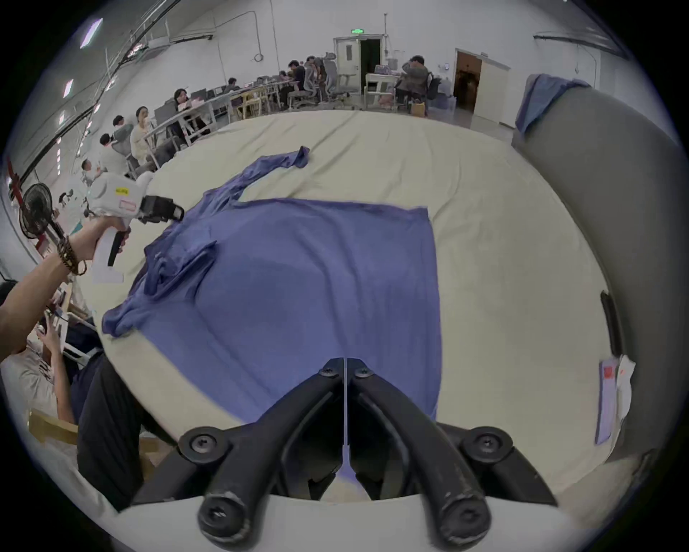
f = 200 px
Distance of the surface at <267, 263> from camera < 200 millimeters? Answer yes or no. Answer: no
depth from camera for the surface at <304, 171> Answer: ~454 millimeters
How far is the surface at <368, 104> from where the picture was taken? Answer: ~3031 millimeters
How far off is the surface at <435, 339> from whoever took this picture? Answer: ~218 millimeters
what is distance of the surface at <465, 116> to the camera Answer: ~3675 millimeters
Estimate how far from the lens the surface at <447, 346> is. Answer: ~212 millimeters
